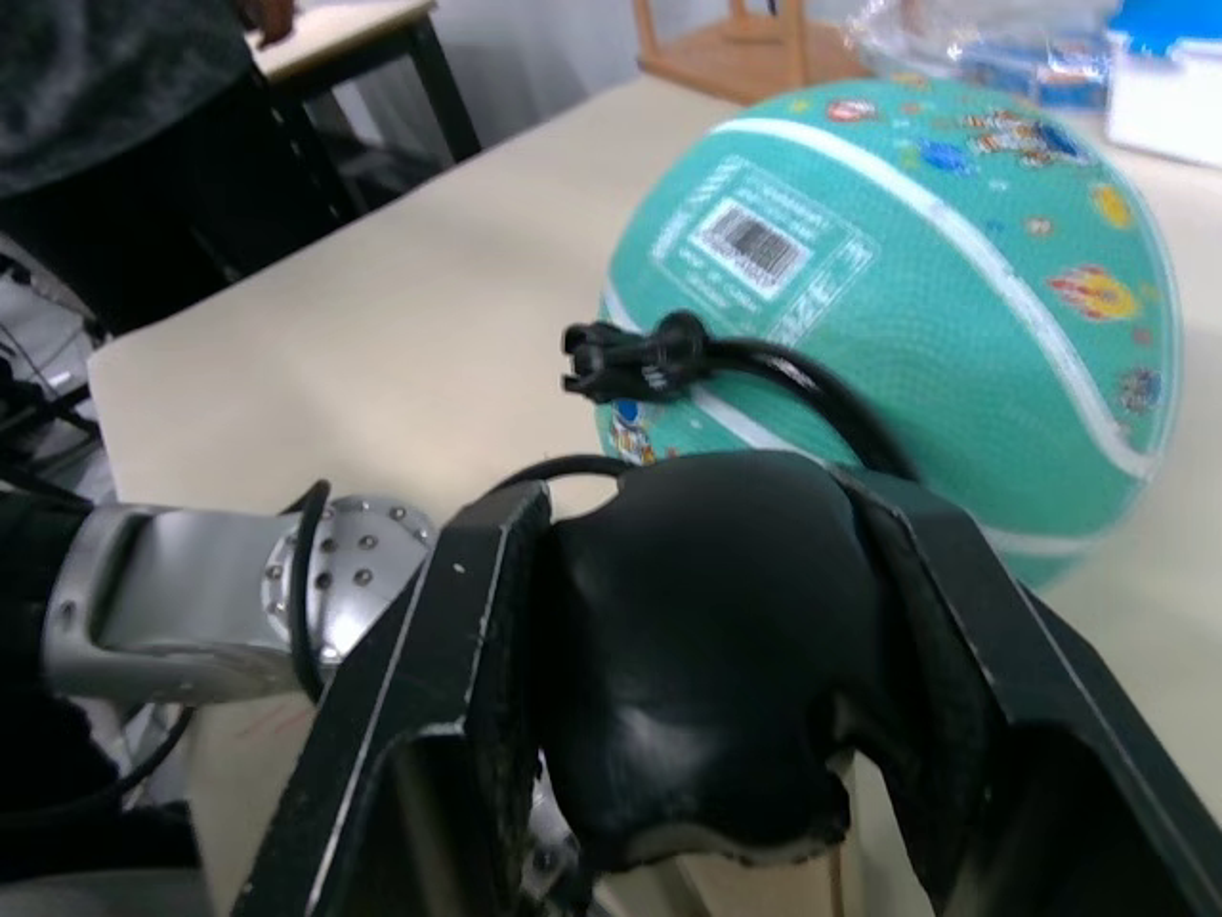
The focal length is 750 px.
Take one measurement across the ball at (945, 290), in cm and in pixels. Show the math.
True size ~ 15.2 cm
Endpoints: (702, 140), (1171, 430)
Size in the image = sqrt((1171 - 702)**2 + (430 - 140)**2) = 551 px
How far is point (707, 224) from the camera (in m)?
0.198
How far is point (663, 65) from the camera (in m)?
0.782
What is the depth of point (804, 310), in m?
0.176
